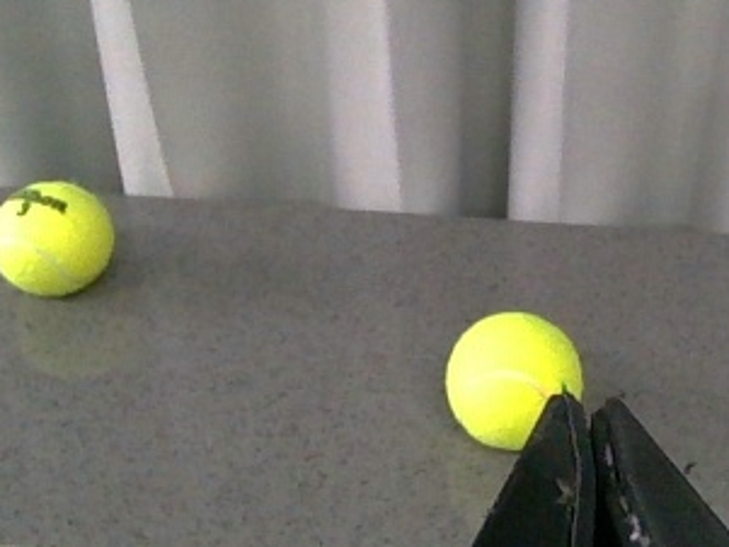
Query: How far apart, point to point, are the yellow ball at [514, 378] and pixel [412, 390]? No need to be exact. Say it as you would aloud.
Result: nine centimetres
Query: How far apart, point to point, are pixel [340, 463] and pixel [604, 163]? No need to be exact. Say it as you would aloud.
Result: twenty-nine centimetres
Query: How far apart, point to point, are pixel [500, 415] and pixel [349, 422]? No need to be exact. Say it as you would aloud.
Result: nine centimetres
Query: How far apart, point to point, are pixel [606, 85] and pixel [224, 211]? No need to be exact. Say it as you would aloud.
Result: twenty-eight centimetres
